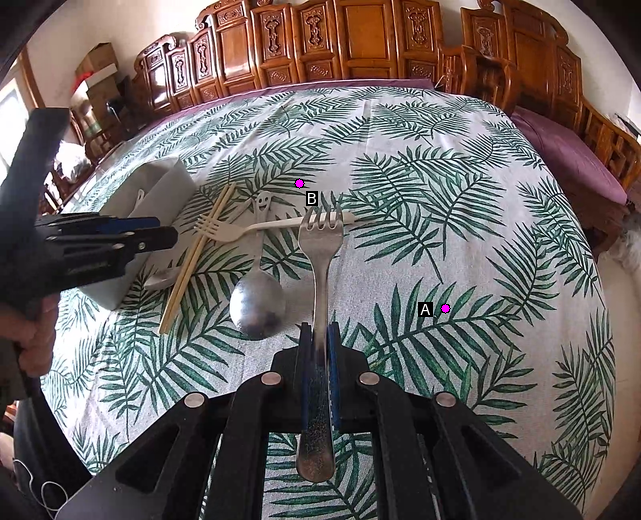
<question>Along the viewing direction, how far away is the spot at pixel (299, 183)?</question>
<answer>~0.256 metres</answer>
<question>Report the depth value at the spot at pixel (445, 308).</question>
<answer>~0.155 metres</answer>
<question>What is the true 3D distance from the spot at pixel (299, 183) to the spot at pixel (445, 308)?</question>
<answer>~0.192 metres</answer>
